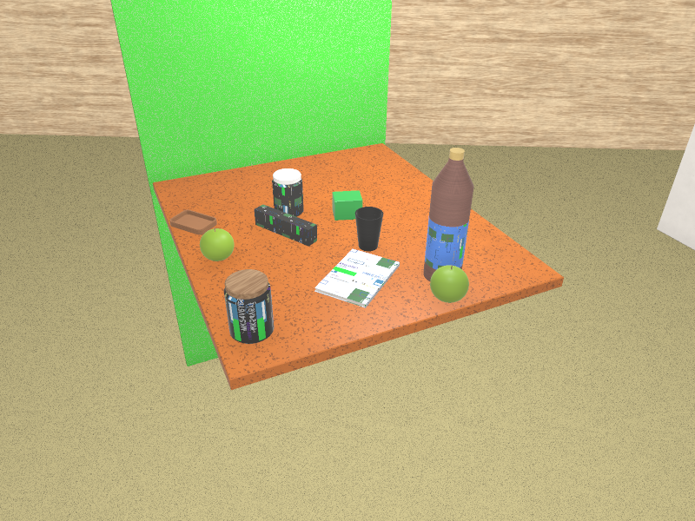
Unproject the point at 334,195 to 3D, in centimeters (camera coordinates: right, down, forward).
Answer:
(-3.7, -17.7, 152.6)

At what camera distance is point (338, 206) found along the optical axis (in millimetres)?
1507

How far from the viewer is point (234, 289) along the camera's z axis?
105.2cm

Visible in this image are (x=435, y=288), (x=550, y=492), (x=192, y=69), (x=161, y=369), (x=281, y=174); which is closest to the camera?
(x=435, y=288)

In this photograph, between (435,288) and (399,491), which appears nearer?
(435,288)

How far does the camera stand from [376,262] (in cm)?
134.1

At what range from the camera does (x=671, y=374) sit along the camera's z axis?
2126 millimetres

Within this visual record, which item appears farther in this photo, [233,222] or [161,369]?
[161,369]

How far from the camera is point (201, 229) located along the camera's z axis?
4.778 ft

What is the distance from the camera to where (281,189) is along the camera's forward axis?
1486 millimetres

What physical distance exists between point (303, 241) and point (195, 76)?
0.616m

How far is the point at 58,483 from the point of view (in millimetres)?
1721

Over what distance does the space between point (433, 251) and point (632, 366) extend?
1360 mm

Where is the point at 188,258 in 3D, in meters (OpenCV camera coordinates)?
(-0.391, -0.005, 1.370)

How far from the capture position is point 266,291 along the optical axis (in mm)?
1074

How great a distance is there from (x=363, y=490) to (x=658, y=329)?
4.811 feet

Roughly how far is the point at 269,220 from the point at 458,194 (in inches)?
20.98
